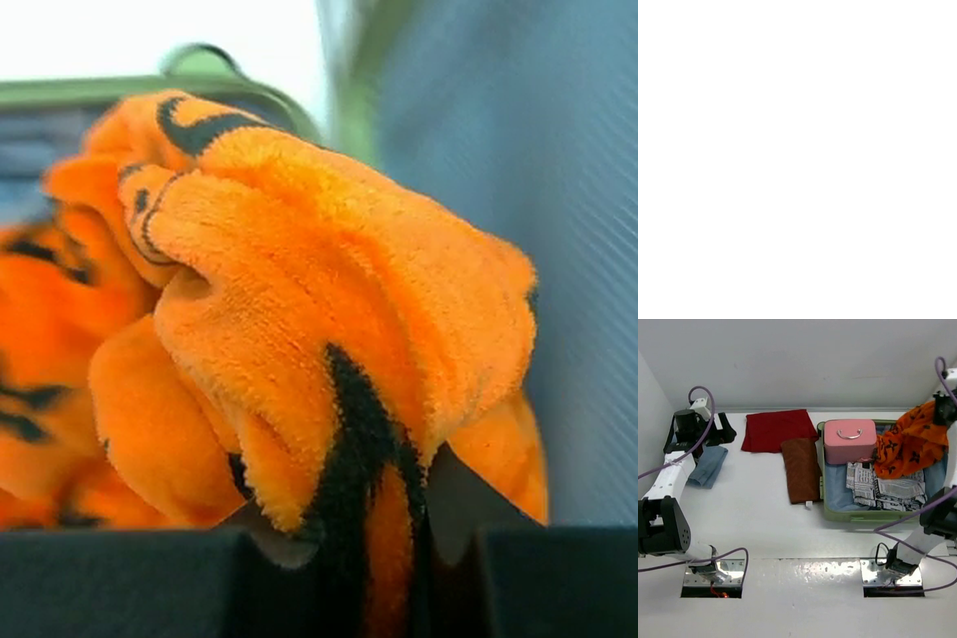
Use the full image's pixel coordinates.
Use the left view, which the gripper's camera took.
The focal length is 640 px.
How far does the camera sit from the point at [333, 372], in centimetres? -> 8.7
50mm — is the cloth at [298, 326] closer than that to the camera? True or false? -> False
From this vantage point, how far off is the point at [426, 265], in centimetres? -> 9.7
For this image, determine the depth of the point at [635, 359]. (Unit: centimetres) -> 18.0
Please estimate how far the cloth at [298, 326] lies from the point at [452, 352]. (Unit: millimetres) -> 23
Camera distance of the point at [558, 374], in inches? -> 8.6
